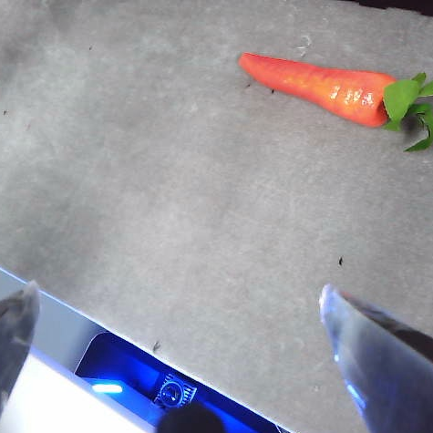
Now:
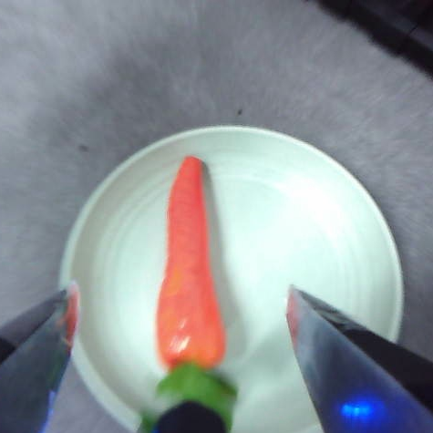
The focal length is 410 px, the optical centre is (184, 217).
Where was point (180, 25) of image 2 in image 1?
[39, 18]
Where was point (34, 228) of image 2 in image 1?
out of view
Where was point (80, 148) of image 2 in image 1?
[2, 114]
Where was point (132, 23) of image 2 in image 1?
[10, 30]
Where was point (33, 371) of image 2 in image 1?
on the gripper
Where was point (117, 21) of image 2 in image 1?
[0, 33]
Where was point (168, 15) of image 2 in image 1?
[29, 15]
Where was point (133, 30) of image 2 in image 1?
[12, 33]
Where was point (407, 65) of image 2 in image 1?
out of view
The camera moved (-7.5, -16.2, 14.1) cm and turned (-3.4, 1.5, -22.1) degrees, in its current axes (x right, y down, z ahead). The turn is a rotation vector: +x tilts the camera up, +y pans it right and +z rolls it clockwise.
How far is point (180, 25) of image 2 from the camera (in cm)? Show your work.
Match in image 1: (39, 18)
Lens distortion: small
Corrected for the turn = (39, 18) rotated by (3.4, -1.5, 22.1) degrees = (116, -58)
Disparity in y = -58 − 25 = -83 px
Pixels from centre = -58 − 217 = -275 px
Depth = (focal length × move down − pixels from centre × move ahead) ÷ disparity = (410 × (-16.2) − (-275) × 14.1) ÷ (-83) = (-6642 − (-3877.5)) ÷ (-83) = -2764.5 ÷ (-83) = 33.3 cm
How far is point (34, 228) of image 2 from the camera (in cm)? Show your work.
Match in image 1: out of view, so can't triangulate
Depth ≈ 29.8 cm
